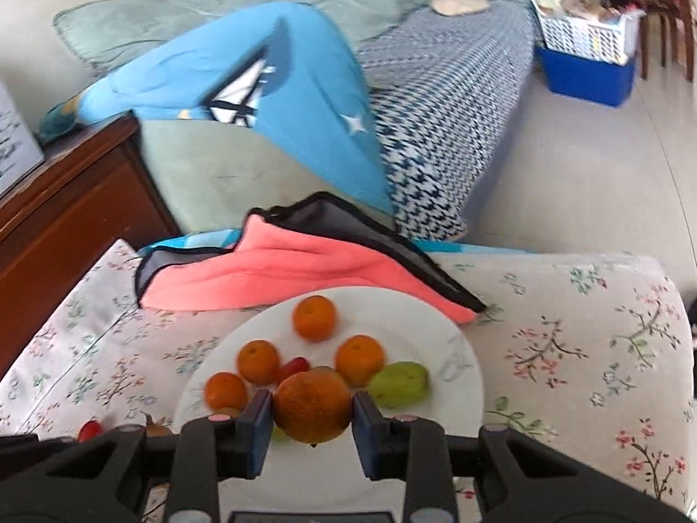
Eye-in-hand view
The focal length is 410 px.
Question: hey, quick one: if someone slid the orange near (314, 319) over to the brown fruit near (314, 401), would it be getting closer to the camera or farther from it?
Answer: closer

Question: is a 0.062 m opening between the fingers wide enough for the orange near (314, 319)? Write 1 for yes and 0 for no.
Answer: 1

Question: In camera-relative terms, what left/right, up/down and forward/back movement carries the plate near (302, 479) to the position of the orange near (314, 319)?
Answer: right 0.008 m, up 0.093 m, forward 0.064 m

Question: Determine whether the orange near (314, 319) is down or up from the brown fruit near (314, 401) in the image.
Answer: up

